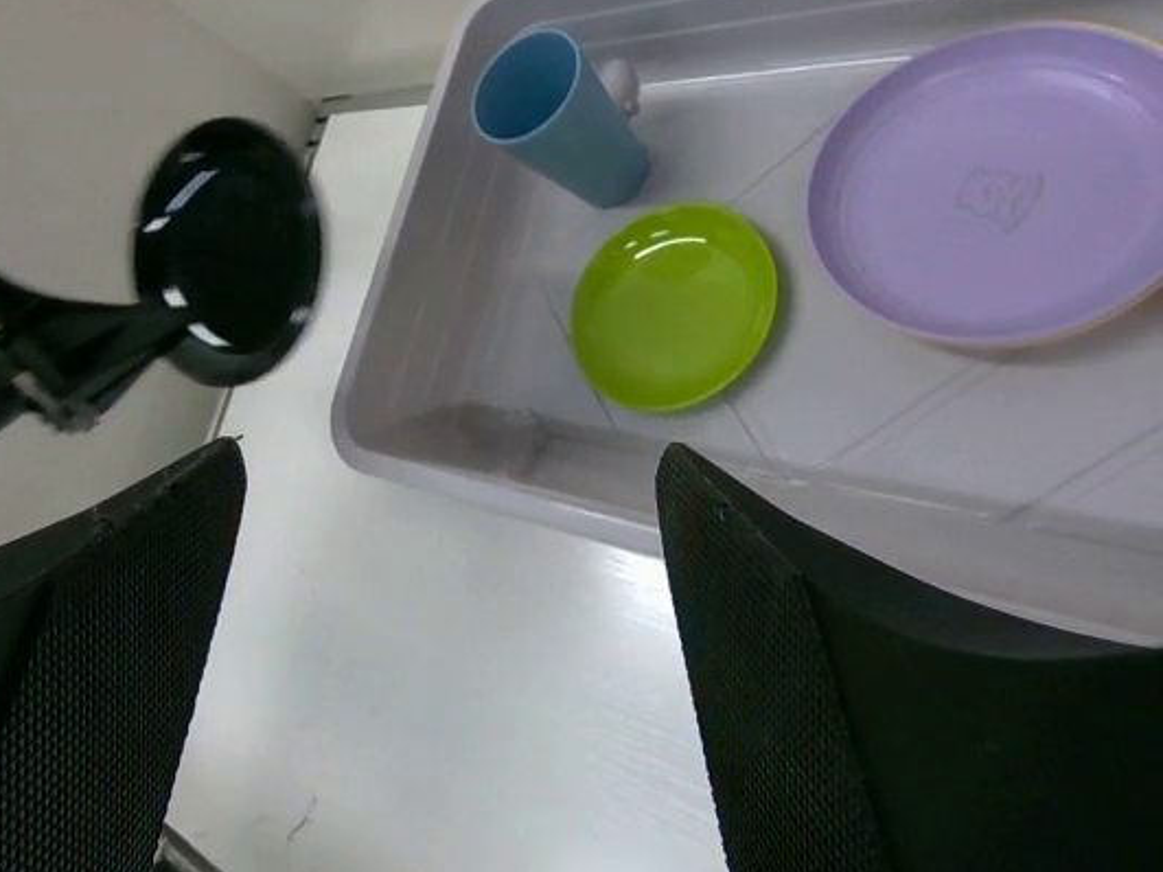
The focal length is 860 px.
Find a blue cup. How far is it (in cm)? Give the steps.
Position in the image: (601, 163)
Endpoints: (501, 49), (607, 207)
Span in pixels = sqrt((607 - 501)**2 + (207 - 49)**2) = 190 px
Actual span ~ 14.0 cm
Depth = focal length * actual span / span in pixels = 860 * 14.0 / 190 = 63.4 cm
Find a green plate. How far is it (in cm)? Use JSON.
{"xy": [677, 290], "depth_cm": 59.9}
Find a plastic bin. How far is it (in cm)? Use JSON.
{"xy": [995, 474], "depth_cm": 45.3}
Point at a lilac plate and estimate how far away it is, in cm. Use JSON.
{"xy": [984, 196], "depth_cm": 49.0}
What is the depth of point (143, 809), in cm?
10.6
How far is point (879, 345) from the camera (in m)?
0.510
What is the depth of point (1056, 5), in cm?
49.6
